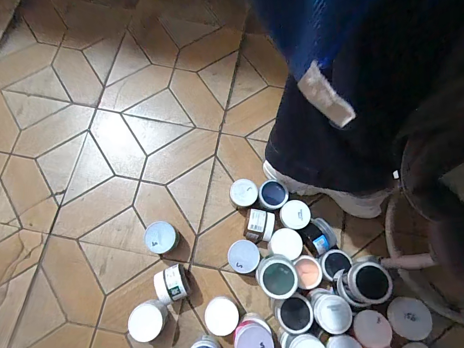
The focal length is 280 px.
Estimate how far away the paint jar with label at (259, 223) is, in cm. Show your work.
Opposite edges: (256, 209), (256, 243)
True size ≈ 7.1 cm
Size in pixels = 243 - 209 = 34 px
Depth = focal length × true size / size in pixels = 280 × 7.1 / 34 = 58.5 cm
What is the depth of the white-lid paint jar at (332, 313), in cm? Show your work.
Opposite edges: (332, 293), (332, 334)
True size ≈ 7.1 cm
Size in pixels = 334 - 293 = 41 px
Depth = focal length × true size / size in pixels = 280 × 7.1 / 41 = 48.5 cm
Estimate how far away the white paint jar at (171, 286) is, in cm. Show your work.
Opposite edges: (155, 291), (187, 278)
True size ≈ 6.6 cm
Size in pixels = √((187 - 155)² + (291 - 278)²) = 35 px
Depth = focal length × true size / size in pixels = 280 × 6.6 / 35 = 52.8 cm
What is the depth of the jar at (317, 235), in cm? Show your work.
Opposite edges: (311, 219), (328, 251)
True size ≈ 7.3 cm
Size in pixels = √((328 - 311)² + (251 - 219)²) = 36 px
Depth = focal length × true size / size in pixels = 280 × 7.3 / 36 = 56.8 cm
